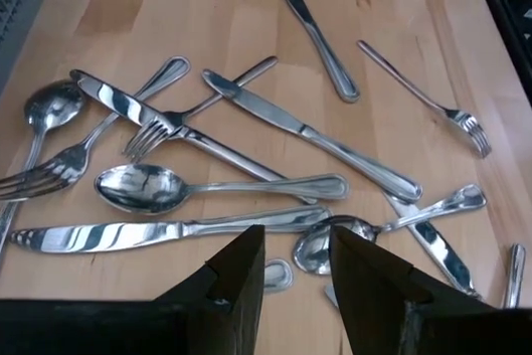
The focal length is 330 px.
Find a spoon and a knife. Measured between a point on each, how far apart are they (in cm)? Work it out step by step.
Spoon: at (144, 189), depth ≈ 21.9 cm
Knife: at (400, 186), depth ≈ 26.7 cm
Difference in the image plane ≈ 19.4 cm
Depth difference = 26.7 - 21.9 = 4.8 cm
Total distance = sqrt(difference in the image plane^2 + depth difference^2) = sqrt(19.4^2 + 4.8^2) = 20.0 cm
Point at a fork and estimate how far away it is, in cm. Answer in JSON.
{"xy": [463, 122], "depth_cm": 30.7}
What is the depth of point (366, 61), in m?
0.335
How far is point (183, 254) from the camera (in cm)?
22.0
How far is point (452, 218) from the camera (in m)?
0.264
